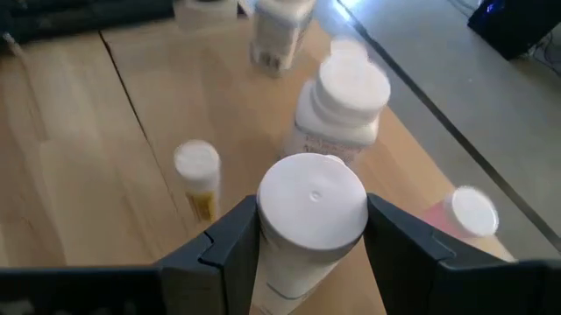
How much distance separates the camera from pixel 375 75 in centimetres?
14.3

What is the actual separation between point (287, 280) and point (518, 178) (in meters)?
1.940

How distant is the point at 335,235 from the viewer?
0.088 metres

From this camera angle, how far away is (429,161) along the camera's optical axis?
0.776ft

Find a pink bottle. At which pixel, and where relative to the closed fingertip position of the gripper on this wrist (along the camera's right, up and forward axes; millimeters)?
[460,218], offset (78, -12, 34)

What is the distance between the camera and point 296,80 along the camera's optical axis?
25.3cm

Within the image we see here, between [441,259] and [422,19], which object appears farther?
[422,19]

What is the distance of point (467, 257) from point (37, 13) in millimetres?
574

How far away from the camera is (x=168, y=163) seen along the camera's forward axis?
0.193 metres

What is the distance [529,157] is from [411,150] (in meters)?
1.934

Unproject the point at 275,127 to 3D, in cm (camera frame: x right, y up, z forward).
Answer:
(-0.8, 2.4, 22.5)

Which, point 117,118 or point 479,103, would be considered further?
point 479,103

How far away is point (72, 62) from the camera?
0.394m

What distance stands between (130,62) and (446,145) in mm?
1714

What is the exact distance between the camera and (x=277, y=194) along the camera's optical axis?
9.5cm

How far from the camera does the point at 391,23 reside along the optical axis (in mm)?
2106

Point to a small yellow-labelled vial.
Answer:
(197, 178)

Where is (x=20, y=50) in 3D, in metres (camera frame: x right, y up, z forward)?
(-0.363, 0.147, 0.384)

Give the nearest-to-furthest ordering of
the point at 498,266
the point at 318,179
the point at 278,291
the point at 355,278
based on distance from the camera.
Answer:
the point at 498,266 → the point at 318,179 → the point at 278,291 → the point at 355,278

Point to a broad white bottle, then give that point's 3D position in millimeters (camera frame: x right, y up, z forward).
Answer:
[344,110], at (28, 23, 138)
